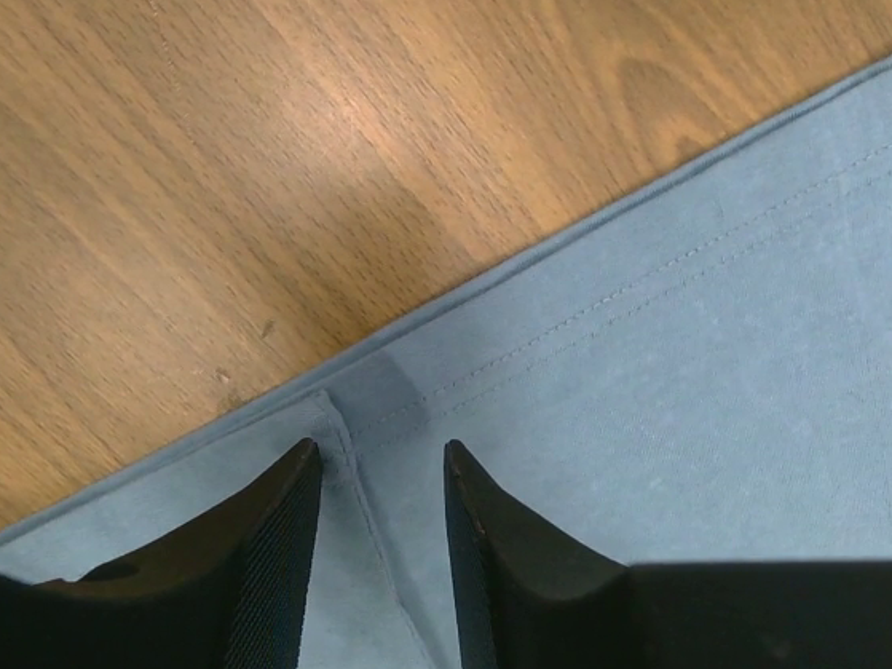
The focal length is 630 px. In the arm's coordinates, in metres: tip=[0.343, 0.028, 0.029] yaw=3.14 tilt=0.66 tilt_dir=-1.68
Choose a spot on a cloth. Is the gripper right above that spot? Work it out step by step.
Cloth: pixel (678, 377)
Spot straight below the gripper: (375, 437)
Error right in the picture ~ 0.080 m
Error up in the picture ~ 0.015 m
Picture right, in the arm's axes = (cos(yaw), sin(yaw)) = (cos(3.14), sin(3.14)) = (-1.000, 0.002)
Picture up, in the arm's axes = (-sin(yaw), cos(yaw)) = (-0.002, -1.000)
Move = error right * picture right + error up * picture up = 0.080 * (-1.000, 0.002) + 0.015 * (-0.002, -1.000) = (-0.080, -0.015) m
Goal = tip + move = (0.343, 0.028) + (-0.080, -0.015) = (0.263, 0.013) m
Distance to move = sqrt((-0.080)**2 + (-0.015)**2) = 0.081 m
Lined up (within 0.02 m)? 0.081 >= 0.02, so no
